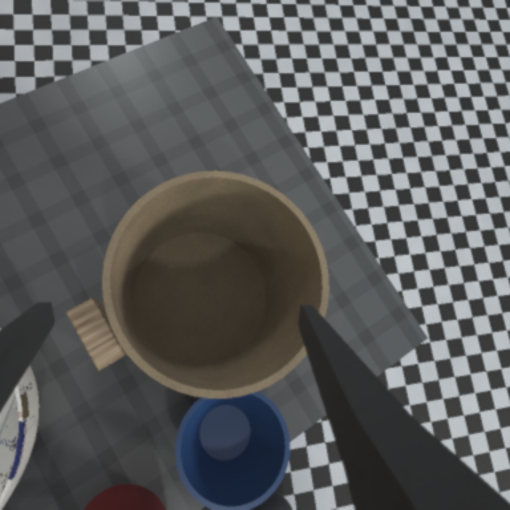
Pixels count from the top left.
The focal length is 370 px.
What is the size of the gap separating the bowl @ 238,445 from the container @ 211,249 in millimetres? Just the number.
8
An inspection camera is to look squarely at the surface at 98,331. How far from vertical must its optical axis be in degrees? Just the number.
0
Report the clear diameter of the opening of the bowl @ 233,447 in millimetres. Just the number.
75
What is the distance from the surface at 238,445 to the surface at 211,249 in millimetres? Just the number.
163
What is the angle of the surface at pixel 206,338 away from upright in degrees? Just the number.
90
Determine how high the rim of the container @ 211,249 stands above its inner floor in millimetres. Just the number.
116
